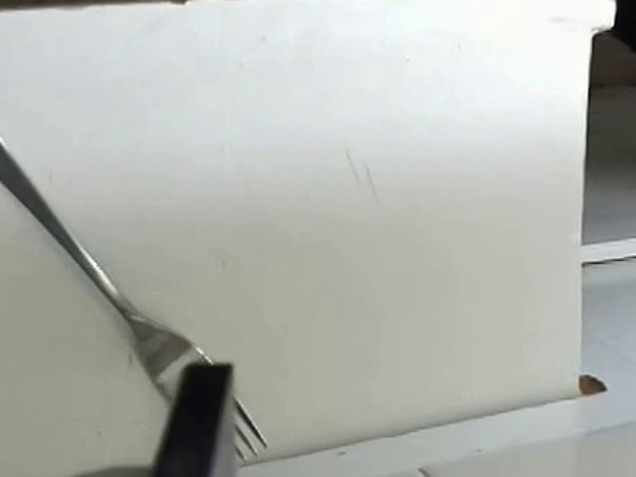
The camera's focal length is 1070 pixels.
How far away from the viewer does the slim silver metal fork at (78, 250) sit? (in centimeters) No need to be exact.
around 39 centimeters
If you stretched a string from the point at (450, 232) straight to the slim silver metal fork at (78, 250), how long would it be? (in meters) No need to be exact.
around 0.15 meters
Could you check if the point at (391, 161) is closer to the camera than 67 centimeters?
yes
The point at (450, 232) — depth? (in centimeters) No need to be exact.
around 44 centimeters
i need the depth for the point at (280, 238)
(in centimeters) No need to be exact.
around 42 centimeters
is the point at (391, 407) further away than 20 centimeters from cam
yes
